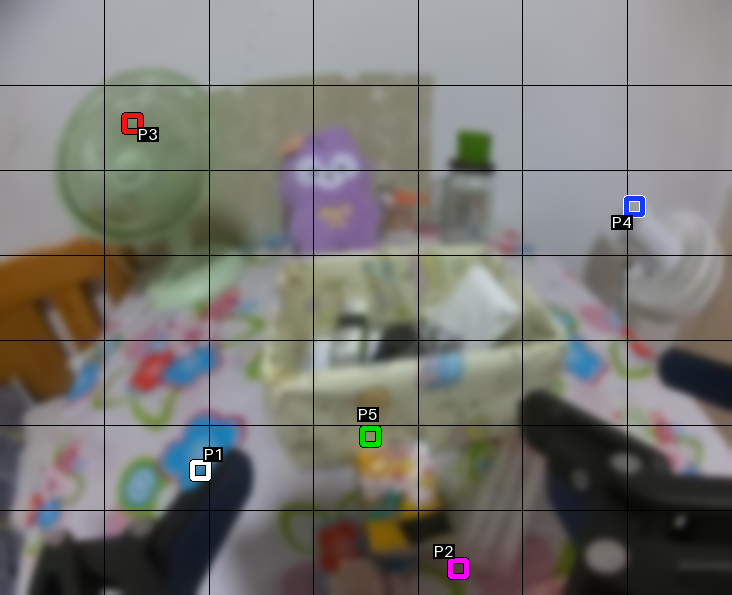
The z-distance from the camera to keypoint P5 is 212 mm.
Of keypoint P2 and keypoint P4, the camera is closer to keypoint P2.
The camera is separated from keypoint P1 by 233 mm.
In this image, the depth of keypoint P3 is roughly 283 mm.
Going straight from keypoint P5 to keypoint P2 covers 105 mm.
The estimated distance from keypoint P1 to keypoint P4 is 831 mm.
